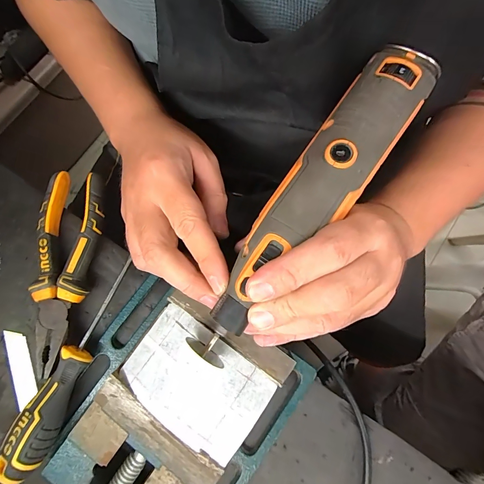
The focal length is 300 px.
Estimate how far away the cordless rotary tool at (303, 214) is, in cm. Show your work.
Opposite edges: (418, 51), (201, 358)
Actual size parallel to the image plane: about 24.1 cm
Size in pixels = sqrt((418 - 201)^2 + (358 - 51)^2) = 376 px
Depth = focal length * actual size / size in pixels = 300 * 24.1 / 376 = 19.2 cm
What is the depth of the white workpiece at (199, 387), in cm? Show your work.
Opposite edges: (139, 342), (251, 429)
Actual size parallel to the image plane: about 10.1 cm
Size in pixels = sqrt((251 - 139)^2 + (429 - 342)^2) = 142 px
Depth = focal length * actual size / size in pixels = 300 * 10.1 / 142 = 21.3 cm
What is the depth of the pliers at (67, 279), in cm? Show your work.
Opposite edges: (70, 177), (38, 381)
Actual size parallel to the image plane: about 18.2 cm
Size in pixels = sqrt((70 - 38)^2 + (381 - 177)^2) = 206 px
Depth = focal length * actual size / size in pixels = 300 * 18.2 / 206 = 26.5 cm
